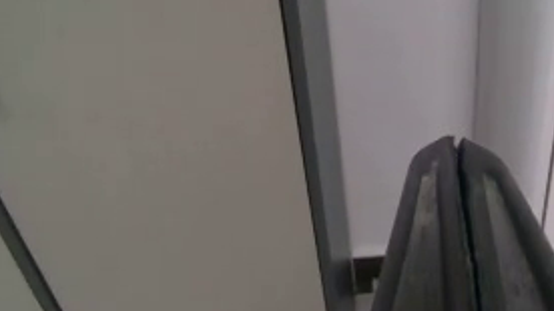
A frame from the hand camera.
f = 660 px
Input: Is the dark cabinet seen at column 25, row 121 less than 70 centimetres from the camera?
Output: Yes
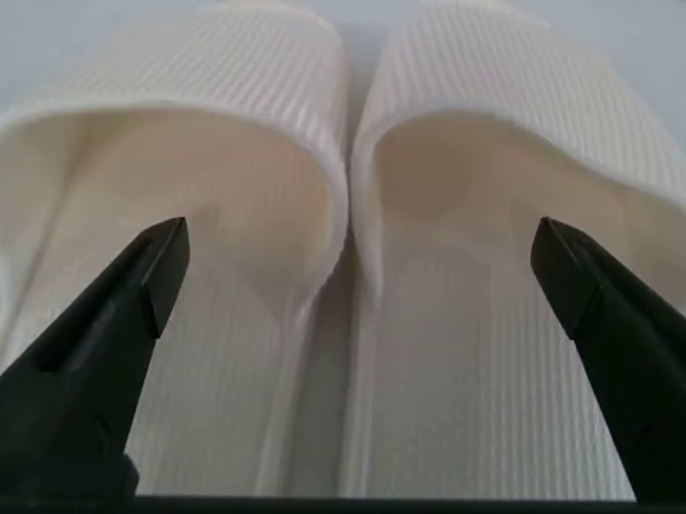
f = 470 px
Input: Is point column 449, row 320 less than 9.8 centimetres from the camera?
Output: No
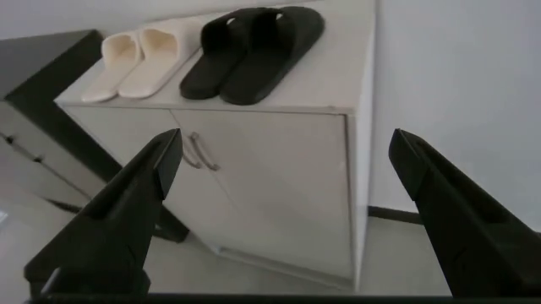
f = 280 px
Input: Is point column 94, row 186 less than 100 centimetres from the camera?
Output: Yes
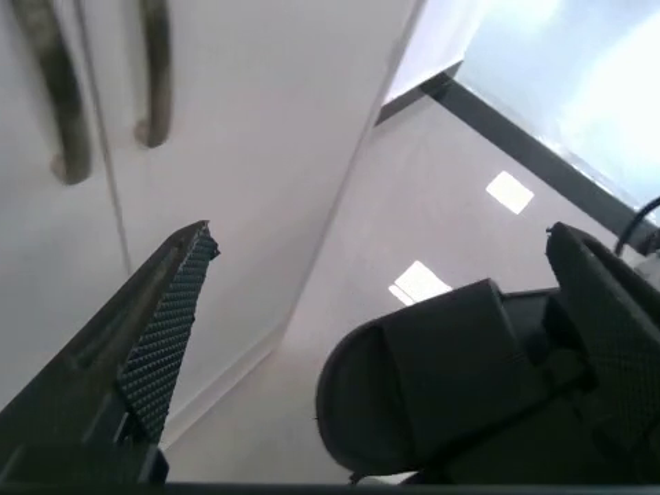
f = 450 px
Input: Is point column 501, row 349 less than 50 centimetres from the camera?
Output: Yes
